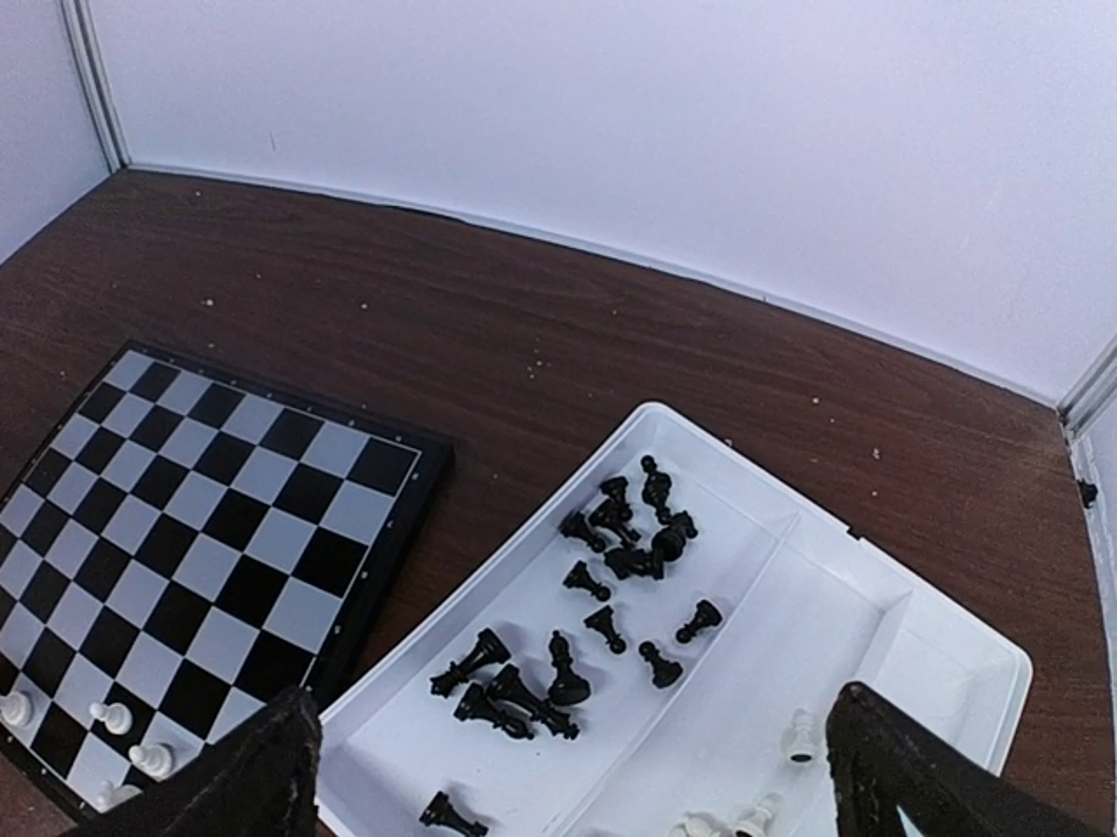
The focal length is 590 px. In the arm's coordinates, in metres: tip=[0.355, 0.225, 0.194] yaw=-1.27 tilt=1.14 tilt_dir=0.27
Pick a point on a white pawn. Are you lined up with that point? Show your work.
White pawn: pixel (152, 759)
Going straight down, the gripper lands at: (547, 801)
Gap right in the image: about -0.183 m
Gap up in the image: about -0.010 m, after correcting for the viewing angle (in raw pixels, the point is above the landing spot)
Image right, in the arm's axes = (cos(yaw), sin(yaw)) = (cos(-1.27), sin(-1.27)) = (0.296, -0.955)
Image up, in the arm's axes = (-sin(yaw), cos(yaw)) = (0.955, 0.296)
Move = gap right * image right + gap up * image up = -0.183 * (0.296, -0.955) + (-0.010) * (0.955, 0.296) = (-0.064, 0.172) m
Target = tip + move = (0.355, 0.225) + (-0.064, 0.172) = (0.291, 0.397) m
Distance to move = sqrt((-0.064)^2 + 0.172^2) = 0.184 m
Lined up (within 0.02 m)? 0.184 >= 0.02, so no
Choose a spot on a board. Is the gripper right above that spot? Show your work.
Board: pixel (206, 527)
Going straight down, the gripper lands at: (547, 801)
Gap right in the image: about -0.190 m
Gap up in the image: about 0.120 m
Image right, in the arm's axes = (cos(yaw), sin(yaw)) = (cos(-1.27), sin(-1.27)) = (0.296, -0.955)
Image up, in the arm's axes = (-sin(yaw), cos(yaw)) = (0.955, 0.296)
Move = gap right * image right + gap up * image up = -0.190 * (0.296, -0.955) + 0.120 * (0.955, 0.296) = (0.058, 0.217) m
Target = tip + move = (0.355, 0.225) + (0.058, 0.217) = (0.413, 0.442) m
Distance to move = sqrt(0.058^2 + 0.217^2) = 0.225 m
Lined up (within 0.02 m)? 0.225 >= 0.02, so no
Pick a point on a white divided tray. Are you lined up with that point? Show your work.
White divided tray: pixel (824, 614)
Going straight down, the gripper lands at: (547, 801)
Gap right in the image: about 0.152 m
Gap up in the image: about 0.092 m
Image right, in the arm's axes = (cos(yaw), sin(yaw)) = (cos(-1.27), sin(-1.27)) = (0.296, -0.955)
Image up, in the arm's axes = (-sin(yaw), cos(yaw)) = (0.955, 0.296)
Move = gap right * image right + gap up * image up = 0.152 * (0.296, -0.955) + 0.092 * (0.955, 0.296) = (0.133, -0.118) m
Target = tip + move = (0.355, 0.225) + (0.133, -0.118) = (0.488, 0.107) m
Distance to move = sqrt(0.133^2 + (-0.118)^2) = 0.178 m
Lined up (within 0.02 m)? 0.178 >= 0.02, so no
